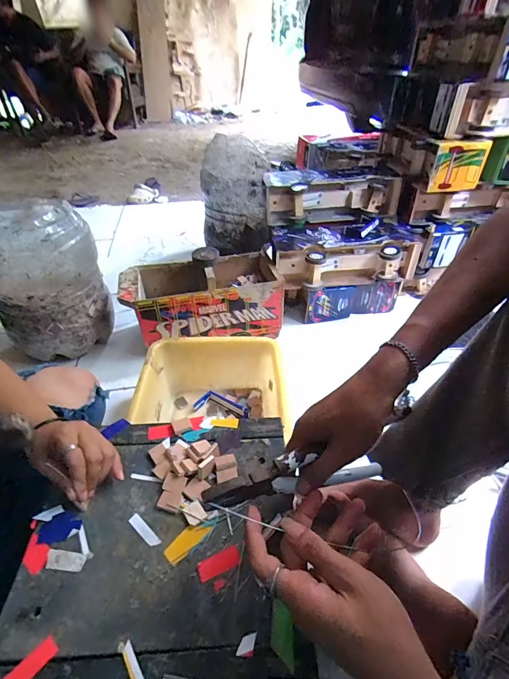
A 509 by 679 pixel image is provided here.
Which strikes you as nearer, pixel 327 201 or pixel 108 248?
pixel 327 201

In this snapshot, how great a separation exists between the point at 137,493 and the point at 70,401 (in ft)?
0.682

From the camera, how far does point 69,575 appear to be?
13.36 inches

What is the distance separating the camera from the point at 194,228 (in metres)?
1.423

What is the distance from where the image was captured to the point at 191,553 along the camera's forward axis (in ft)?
1.162

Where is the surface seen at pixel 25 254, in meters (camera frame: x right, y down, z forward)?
(-0.429, -0.158, 0.655)

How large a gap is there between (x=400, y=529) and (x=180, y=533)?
0.339 m

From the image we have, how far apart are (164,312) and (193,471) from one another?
457mm

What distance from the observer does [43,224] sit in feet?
2.197

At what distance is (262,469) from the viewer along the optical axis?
16.85 inches

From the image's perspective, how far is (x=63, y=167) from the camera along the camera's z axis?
7.600 feet

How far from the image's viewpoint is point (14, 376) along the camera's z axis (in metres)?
0.496

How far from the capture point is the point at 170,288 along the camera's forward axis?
91.6cm

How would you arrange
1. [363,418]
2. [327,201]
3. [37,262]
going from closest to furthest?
[363,418] → [37,262] → [327,201]

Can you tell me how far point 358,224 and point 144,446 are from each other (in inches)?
32.01

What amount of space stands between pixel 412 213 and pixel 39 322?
3.248 feet

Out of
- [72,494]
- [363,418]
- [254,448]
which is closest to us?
[363,418]

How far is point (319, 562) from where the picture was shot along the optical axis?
273 mm

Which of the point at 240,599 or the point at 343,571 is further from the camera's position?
the point at 240,599

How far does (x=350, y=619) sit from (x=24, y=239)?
2.434 feet

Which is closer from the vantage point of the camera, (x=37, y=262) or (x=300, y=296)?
(x=37, y=262)

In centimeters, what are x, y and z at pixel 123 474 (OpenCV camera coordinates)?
(-15.3, 15.7, 40.9)

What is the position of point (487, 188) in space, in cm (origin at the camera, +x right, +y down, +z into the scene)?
(62.1, -40.1, 93.2)
